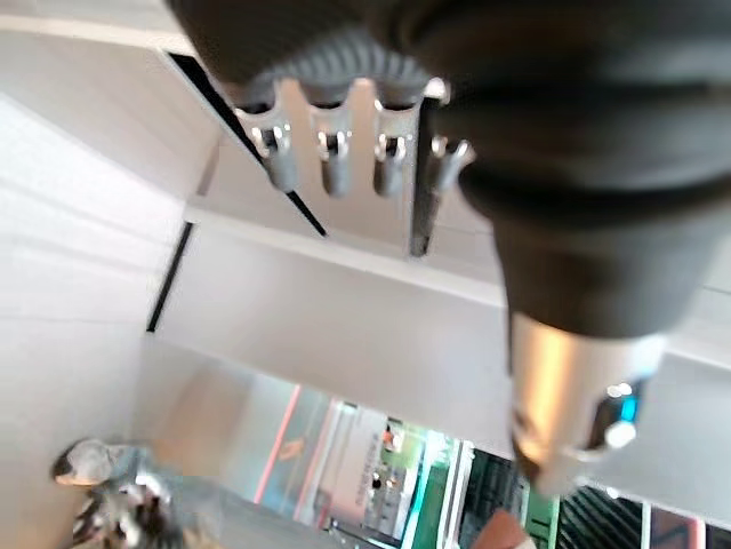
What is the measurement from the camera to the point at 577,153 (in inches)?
2.14

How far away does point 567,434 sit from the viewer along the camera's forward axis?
0.329 feet

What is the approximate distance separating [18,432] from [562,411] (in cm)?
131.1

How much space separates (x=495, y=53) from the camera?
0.174 feet

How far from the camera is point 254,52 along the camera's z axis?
0.077 meters

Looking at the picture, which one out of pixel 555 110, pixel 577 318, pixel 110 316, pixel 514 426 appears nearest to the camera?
pixel 555 110

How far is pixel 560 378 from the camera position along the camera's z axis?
8.9 cm

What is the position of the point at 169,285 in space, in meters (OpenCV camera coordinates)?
(-0.709, -0.034, 1.252)

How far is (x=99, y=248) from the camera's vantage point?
1.001 meters

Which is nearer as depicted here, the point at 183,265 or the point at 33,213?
the point at 33,213

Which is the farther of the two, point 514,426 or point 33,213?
point 33,213

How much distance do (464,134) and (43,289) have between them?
3.825 feet

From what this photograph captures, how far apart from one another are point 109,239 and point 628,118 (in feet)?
4.117

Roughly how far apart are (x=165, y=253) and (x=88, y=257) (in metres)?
0.255

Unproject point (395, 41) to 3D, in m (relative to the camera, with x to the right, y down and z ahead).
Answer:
(0.004, -0.045, 0.064)

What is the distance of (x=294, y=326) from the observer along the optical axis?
3.524ft

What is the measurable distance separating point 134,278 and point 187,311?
0.186 m

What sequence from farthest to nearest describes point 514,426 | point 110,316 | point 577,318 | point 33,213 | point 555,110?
point 110,316
point 33,213
point 514,426
point 577,318
point 555,110

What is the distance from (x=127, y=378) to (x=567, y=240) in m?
1.477

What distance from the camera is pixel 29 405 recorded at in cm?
92.3

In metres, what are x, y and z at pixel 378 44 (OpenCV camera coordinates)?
(0.001, -0.047, 0.068)

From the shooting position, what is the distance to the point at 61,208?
86.6 cm

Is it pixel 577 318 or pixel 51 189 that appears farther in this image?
pixel 51 189
